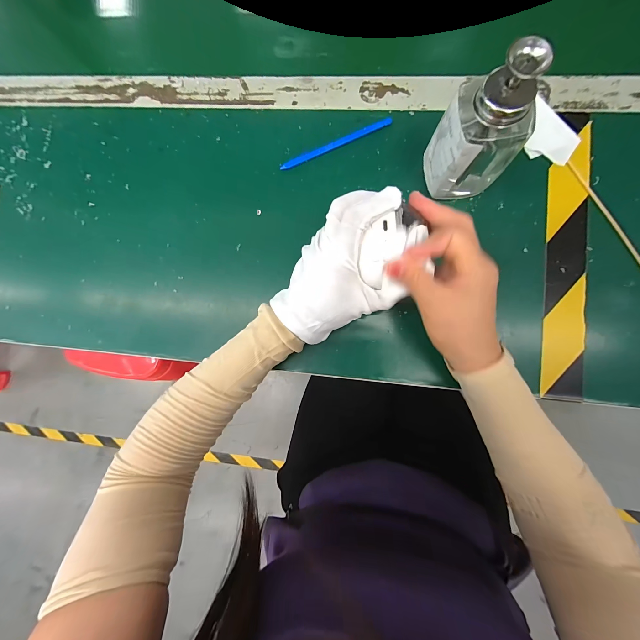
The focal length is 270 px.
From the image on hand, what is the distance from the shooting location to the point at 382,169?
0.978ft

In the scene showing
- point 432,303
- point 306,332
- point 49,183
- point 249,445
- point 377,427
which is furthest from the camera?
point 249,445

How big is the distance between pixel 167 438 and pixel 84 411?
1368 millimetres

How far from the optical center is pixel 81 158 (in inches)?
13.33

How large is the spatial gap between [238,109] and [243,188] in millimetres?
101

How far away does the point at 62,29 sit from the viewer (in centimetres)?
79.6

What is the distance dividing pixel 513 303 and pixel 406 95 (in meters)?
0.259

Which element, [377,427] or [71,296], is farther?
[377,427]

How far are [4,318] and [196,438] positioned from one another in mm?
306

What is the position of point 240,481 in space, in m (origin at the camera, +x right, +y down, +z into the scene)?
(-0.312, 0.632, 1.051)

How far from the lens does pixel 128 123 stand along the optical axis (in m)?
0.332

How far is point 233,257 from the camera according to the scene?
1.001ft

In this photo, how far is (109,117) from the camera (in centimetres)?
33.7

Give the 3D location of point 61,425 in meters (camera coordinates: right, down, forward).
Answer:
(-1.135, 0.462, 1.178)

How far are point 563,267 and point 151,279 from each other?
44.6cm

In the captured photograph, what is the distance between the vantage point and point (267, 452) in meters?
1.045

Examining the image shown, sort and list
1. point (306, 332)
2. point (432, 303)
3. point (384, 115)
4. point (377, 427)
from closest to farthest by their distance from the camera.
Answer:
1. point (432, 303)
2. point (306, 332)
3. point (384, 115)
4. point (377, 427)

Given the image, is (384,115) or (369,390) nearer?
(384,115)

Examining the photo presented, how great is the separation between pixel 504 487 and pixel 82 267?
0.512 metres

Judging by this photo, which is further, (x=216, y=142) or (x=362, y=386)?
(x=362, y=386)

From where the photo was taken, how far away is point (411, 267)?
20.2cm

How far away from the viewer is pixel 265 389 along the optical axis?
1.000 m

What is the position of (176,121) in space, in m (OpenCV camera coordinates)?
(-0.174, -0.242, 0.327)
